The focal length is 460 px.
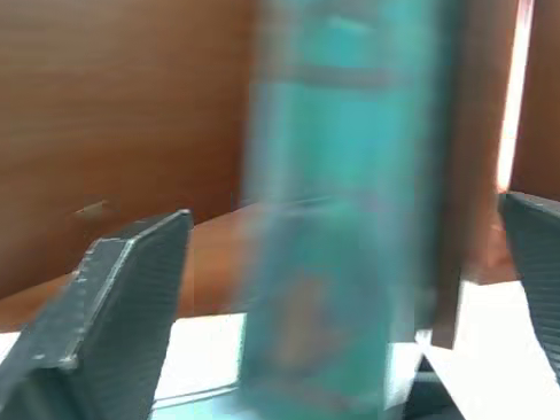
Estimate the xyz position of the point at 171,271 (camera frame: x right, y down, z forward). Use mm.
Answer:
(-22, 13, 96)

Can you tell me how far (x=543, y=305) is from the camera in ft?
0.279

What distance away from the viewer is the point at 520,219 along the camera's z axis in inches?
3.63

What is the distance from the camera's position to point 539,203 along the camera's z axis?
87 millimetres

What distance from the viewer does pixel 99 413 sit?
67 millimetres

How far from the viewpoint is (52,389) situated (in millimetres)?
62

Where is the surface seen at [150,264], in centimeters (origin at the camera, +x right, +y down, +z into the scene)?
(-2.3, 1.0, 8.4)

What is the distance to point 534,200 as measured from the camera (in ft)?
0.297

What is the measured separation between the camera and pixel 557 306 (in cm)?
8.0

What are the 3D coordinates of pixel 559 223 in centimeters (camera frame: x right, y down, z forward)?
(5.0, 0.2, 7.8)

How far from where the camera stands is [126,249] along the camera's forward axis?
75mm

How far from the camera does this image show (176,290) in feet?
0.329
